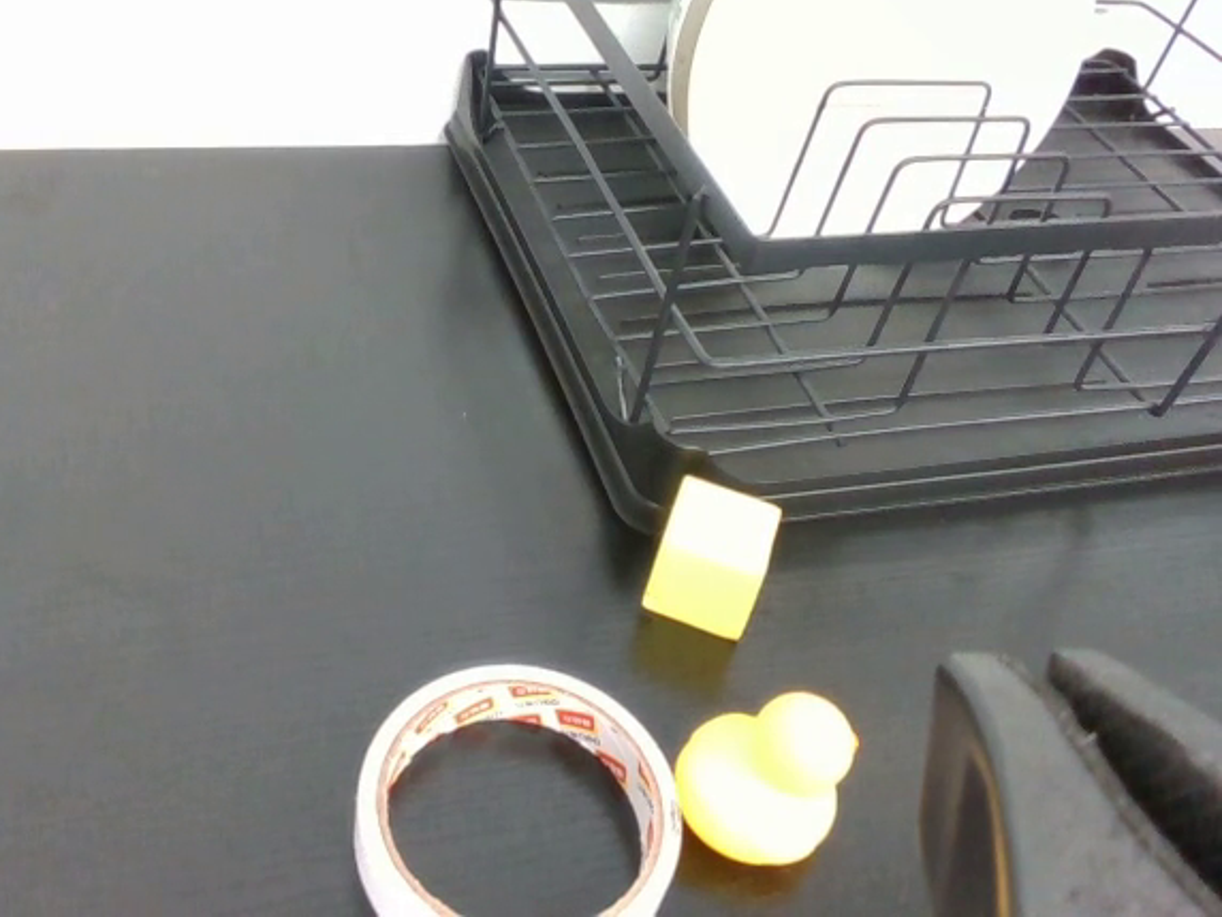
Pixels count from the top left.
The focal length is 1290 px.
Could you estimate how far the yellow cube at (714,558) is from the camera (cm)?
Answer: 44.0 centimetres
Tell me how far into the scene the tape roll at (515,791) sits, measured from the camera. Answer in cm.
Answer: 40.1 centimetres
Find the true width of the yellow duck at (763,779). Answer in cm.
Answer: 5.3 centimetres
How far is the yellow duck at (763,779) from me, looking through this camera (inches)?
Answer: 15.2 inches
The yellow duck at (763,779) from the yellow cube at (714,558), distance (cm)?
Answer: 8.1 centimetres
